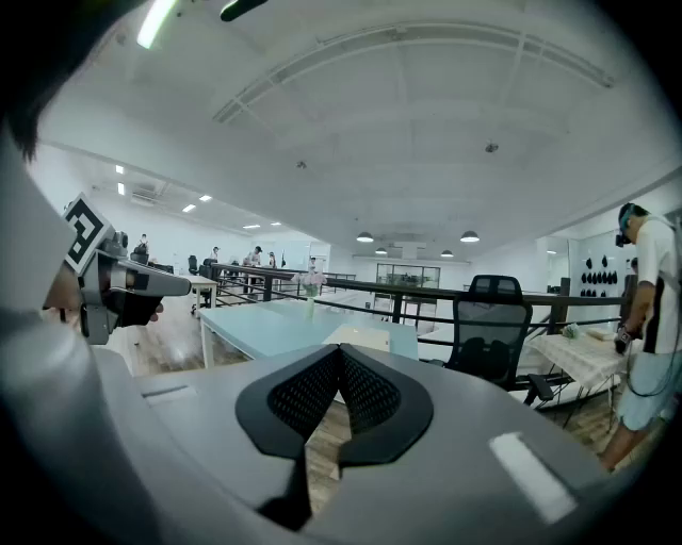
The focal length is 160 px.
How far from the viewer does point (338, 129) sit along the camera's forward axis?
2234mm

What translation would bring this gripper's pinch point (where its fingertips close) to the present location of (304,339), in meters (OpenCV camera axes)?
(-0.163, 0.278, 0.575)

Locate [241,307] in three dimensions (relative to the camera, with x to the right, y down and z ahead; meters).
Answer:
(-0.717, 0.292, 1.020)

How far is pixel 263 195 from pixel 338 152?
1.712 metres

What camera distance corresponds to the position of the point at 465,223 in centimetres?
413.9

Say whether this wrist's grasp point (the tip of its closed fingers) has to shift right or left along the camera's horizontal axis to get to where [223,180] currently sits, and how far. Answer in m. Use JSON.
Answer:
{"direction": "left", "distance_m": 2.079}

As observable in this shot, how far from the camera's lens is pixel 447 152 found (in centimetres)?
234.8

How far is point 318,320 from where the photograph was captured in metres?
0.977

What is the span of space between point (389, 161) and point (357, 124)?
3.491 feet

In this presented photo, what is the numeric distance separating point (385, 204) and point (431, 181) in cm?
145.9

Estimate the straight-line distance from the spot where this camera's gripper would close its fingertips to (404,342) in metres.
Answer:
0.785

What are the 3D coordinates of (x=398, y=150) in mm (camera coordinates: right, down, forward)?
(1093, -2253, 2628)

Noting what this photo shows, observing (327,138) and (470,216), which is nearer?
(327,138)

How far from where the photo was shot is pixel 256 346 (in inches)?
20.98

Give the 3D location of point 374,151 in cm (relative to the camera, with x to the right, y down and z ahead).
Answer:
(64.2, -224.8, 271.8)

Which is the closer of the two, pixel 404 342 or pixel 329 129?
pixel 404 342

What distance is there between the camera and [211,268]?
2.283 meters

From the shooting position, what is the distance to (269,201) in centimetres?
314.6

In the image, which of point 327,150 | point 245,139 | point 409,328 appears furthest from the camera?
point 327,150

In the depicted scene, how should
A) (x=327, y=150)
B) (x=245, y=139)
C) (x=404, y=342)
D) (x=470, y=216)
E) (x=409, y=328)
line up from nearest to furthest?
(x=404, y=342)
(x=409, y=328)
(x=245, y=139)
(x=327, y=150)
(x=470, y=216)

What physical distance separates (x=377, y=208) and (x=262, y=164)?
331.5cm

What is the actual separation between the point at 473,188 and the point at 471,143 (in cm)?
129.8

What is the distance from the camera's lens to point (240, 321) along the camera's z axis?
2.462ft

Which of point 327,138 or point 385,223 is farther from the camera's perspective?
point 385,223

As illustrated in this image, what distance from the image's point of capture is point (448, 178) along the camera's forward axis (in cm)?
292.6

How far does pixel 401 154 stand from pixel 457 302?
308.7 cm

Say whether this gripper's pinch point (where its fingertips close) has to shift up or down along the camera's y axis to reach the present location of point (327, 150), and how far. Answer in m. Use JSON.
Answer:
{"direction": "up", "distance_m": 2.201}
